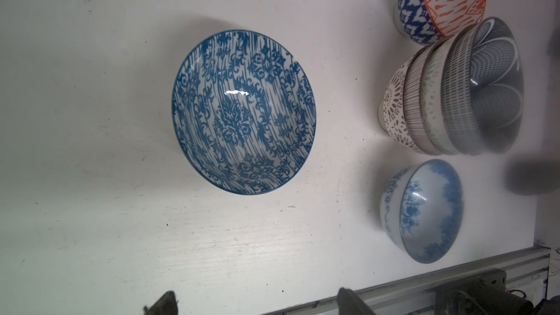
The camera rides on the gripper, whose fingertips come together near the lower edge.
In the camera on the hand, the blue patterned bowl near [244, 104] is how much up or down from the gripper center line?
up: 0.060 meters
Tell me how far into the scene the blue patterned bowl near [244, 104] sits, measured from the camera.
0.206 meters
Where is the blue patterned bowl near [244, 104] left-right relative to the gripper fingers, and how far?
left: 0.016 meters
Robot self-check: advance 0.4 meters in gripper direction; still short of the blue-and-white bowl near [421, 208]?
nope
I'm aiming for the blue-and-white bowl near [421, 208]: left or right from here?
right
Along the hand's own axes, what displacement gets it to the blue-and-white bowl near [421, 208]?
right: 0.231 meters, down: 0.078 meters and forward: 0.187 meters
